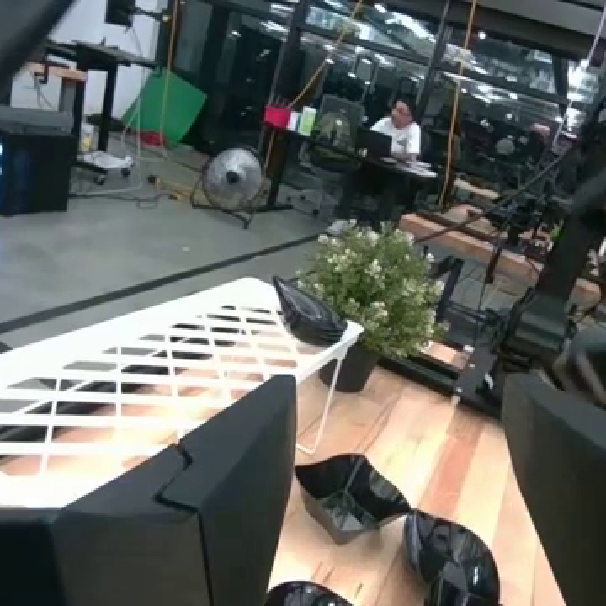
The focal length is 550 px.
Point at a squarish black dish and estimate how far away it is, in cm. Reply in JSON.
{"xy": [352, 497], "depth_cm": 49.7}
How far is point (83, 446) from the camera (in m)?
0.284
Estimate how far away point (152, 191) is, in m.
4.409
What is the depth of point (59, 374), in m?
0.334
